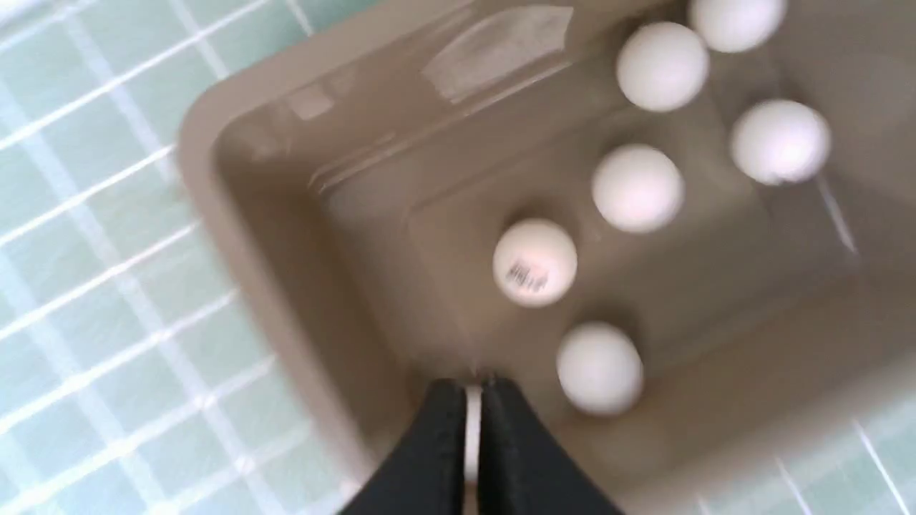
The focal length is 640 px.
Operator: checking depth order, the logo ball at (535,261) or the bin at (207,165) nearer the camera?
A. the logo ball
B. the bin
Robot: B.
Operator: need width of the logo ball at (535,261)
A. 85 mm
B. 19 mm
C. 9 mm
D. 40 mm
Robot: D.
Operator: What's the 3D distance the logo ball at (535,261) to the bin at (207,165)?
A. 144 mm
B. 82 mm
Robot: A.
